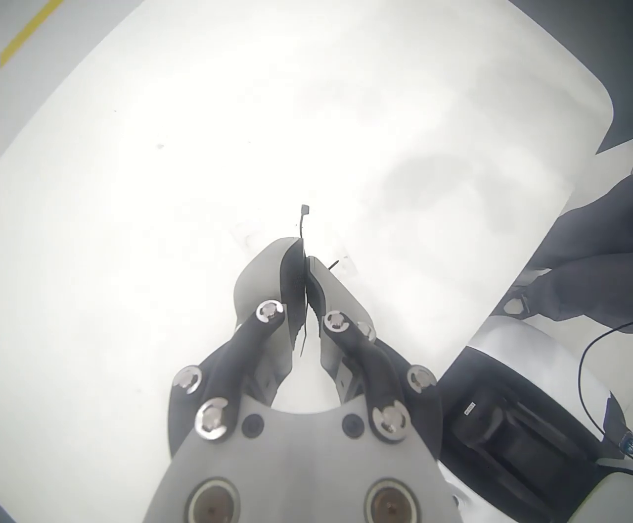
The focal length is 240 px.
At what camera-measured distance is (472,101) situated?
269mm

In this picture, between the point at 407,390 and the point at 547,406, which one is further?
the point at 547,406

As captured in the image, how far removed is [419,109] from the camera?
270 mm

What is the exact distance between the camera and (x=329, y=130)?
0.887ft

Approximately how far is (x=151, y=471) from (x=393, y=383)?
1.115 ft

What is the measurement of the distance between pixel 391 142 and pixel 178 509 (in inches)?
12.50

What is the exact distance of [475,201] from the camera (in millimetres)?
263

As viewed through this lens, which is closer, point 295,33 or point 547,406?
point 295,33

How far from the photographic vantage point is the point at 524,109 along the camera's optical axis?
0.876ft

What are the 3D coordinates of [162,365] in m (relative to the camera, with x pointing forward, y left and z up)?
(0.257, 0.162, -0.115)

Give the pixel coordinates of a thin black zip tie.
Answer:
(304, 209)

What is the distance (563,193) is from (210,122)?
1.409 feet

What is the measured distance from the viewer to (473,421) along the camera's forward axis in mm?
596

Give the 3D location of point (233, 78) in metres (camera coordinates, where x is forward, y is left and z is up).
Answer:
(0.275, 0.090, 0.221)

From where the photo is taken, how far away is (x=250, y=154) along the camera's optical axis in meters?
0.270

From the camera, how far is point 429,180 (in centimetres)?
26.5

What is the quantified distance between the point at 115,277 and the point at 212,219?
0.429ft

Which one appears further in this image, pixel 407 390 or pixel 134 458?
pixel 134 458
